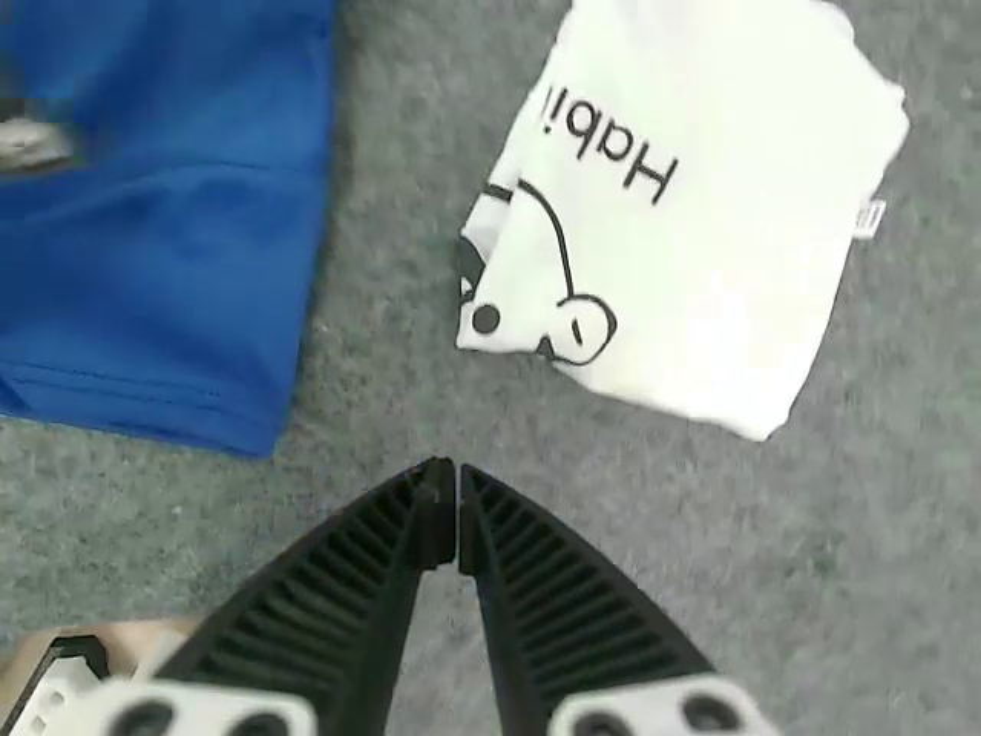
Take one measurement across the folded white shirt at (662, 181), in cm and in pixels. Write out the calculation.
Physical size ~ 14.0 cm
Opposite edges: (510, 131), (849, 243)
Size in pixels = sqrt((849 - 510)**2 + (243 - 131)**2) = 357 px
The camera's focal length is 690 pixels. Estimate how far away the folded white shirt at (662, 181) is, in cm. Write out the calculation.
Distance = focal length * physical size / size in pixels = 690 * 14.0 / 357 = 27.1 cm
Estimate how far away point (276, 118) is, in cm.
23.6
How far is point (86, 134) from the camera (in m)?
0.229
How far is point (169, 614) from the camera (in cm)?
26.0
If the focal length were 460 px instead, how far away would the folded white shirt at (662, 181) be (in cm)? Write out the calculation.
Distance = focal length * physical size / size in pixels = 460 * 14.0 / 357 = 18.0 cm
